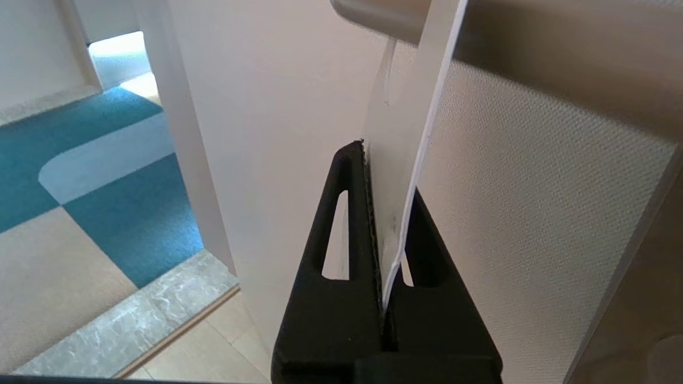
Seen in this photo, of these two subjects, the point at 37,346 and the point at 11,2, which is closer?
the point at 37,346

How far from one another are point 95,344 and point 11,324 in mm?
299

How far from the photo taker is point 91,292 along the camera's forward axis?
127.1 centimetres

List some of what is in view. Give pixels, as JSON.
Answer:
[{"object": "white sign", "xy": [408, 157]}, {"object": "door handle", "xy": [554, 42]}]

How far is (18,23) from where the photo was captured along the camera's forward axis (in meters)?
2.174

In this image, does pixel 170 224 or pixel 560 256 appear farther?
pixel 170 224

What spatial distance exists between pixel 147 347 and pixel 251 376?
0.302 m

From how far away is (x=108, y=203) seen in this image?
162.1cm

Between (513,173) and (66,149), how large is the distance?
2.282m

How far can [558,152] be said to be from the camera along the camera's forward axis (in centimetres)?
16.5

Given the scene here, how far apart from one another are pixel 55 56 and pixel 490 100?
2909 millimetres

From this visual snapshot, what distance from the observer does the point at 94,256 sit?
139.1 cm

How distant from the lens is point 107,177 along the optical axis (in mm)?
1769

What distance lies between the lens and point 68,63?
95.58 inches

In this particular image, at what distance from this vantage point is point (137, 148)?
1.952 metres

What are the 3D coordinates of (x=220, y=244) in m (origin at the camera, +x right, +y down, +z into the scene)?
(-0.367, 0.156, 1.242)

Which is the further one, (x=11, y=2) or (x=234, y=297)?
(x=11, y=2)

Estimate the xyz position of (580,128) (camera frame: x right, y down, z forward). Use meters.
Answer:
(0.087, -0.023, 0.153)
